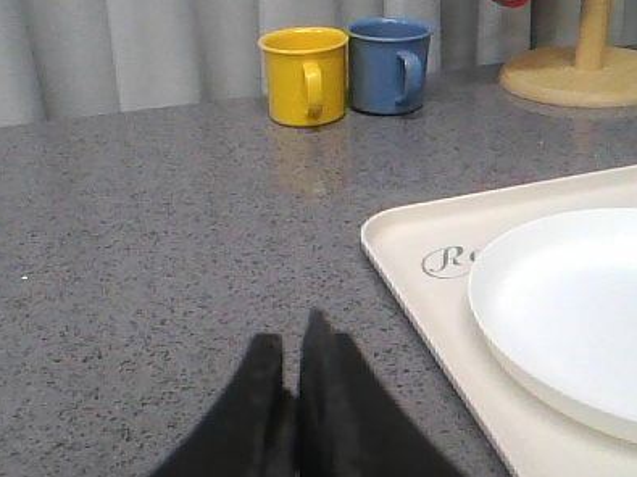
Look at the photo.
the surface at (405, 103) or the surface at (429, 389) nearer camera ... The surface at (429, 389)
camera depth of the surface at (584, 137) ... 61.1 cm
estimated 3D distance, the surface at (405, 103) to the surface at (102, 45) ... 27.3 cm
depth to the surface at (63, 60) ... 69.6 cm
the surface at (603, 73) range from camera ... 70.6 cm
the surface at (584, 137) distance from the surface at (603, 73) ... 12.8 cm
